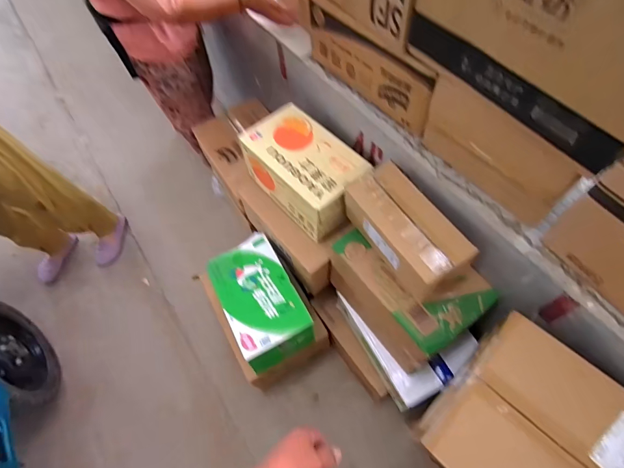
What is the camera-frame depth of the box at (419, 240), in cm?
87.0
